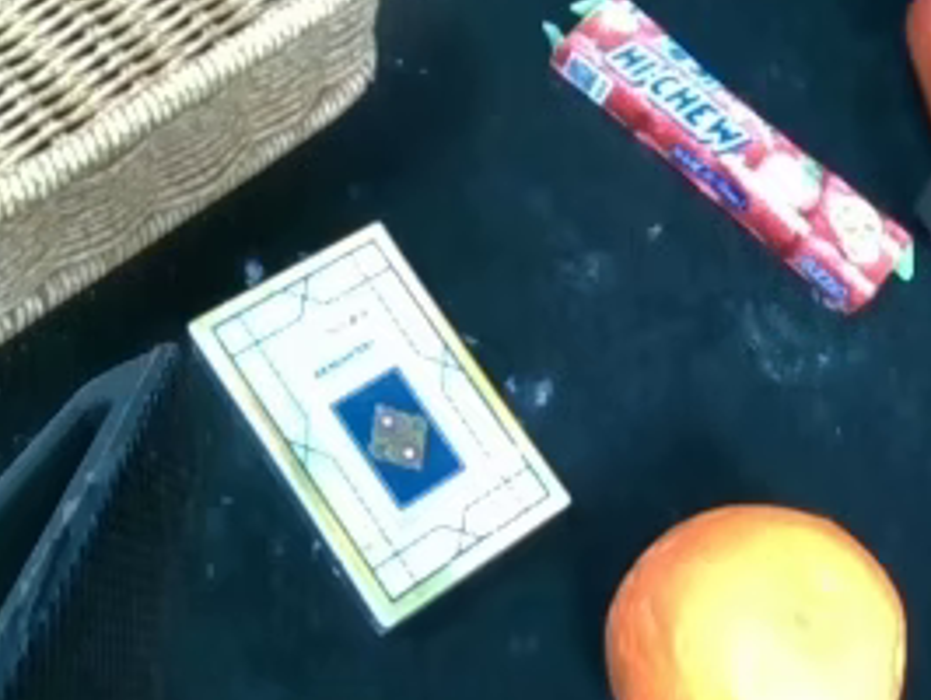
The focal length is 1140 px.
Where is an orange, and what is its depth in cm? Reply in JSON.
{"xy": [757, 631], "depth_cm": 25.3}
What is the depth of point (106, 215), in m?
0.28
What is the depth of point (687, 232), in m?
0.35
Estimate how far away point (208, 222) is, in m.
0.32
